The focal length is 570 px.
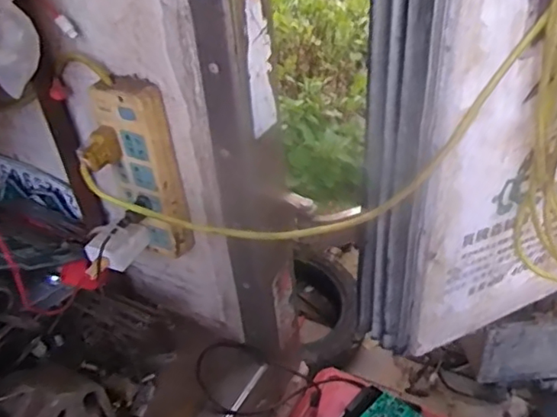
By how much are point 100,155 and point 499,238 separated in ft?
1.60

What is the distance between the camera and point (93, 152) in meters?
0.63

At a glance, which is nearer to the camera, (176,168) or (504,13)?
(504,13)

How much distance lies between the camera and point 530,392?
1096 mm

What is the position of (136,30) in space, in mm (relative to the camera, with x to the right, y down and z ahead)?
(-146, -183, 600)

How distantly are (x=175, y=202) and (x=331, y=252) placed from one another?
77.8 centimetres

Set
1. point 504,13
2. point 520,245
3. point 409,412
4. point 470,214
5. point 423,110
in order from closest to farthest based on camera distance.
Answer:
1. point 504,13
2. point 423,110
3. point 470,214
4. point 520,245
5. point 409,412

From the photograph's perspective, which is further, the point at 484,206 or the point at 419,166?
the point at 484,206

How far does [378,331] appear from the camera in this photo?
804 mm

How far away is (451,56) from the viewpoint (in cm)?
52.1

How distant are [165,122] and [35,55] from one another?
140 mm

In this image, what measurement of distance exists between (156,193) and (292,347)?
338 millimetres

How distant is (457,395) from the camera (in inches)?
43.20

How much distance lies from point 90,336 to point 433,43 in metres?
0.63

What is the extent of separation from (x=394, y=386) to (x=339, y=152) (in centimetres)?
49.8

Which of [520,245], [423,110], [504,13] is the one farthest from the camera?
[520,245]

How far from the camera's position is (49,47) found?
2.201ft

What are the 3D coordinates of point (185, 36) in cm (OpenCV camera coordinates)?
(-9.0, -16.8, 56.7)

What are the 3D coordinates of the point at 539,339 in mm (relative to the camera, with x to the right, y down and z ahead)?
(479, 240, 1003)

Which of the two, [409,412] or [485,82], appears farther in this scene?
[409,412]

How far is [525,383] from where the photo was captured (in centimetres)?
110.6

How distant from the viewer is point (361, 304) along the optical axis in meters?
0.80

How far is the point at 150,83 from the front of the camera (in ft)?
2.06
